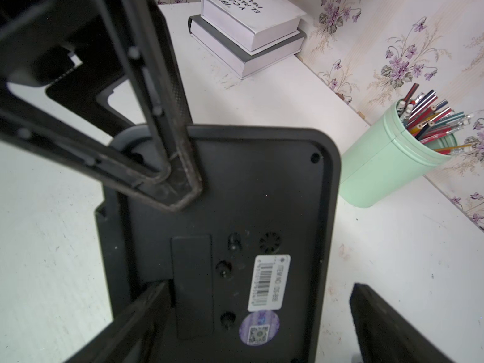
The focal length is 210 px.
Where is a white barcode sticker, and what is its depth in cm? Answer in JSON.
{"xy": [272, 265], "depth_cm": 10.0}
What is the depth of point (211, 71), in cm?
45.7
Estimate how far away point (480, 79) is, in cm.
40.6
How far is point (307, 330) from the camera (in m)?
0.12
